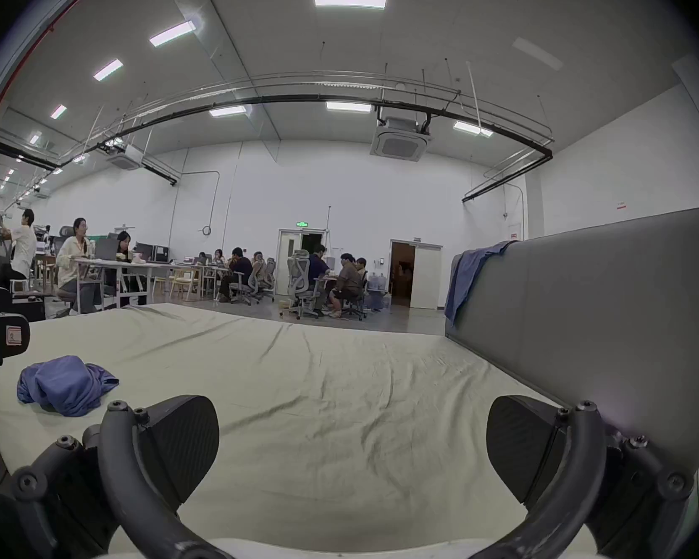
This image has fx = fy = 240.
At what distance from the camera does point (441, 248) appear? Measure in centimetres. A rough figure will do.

~732 cm

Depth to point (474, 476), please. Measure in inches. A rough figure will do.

~10 in

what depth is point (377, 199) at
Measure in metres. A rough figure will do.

~7.26 m

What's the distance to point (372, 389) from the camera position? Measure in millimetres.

~622 mm

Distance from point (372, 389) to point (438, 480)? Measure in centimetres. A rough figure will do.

~36 cm

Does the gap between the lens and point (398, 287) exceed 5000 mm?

Yes

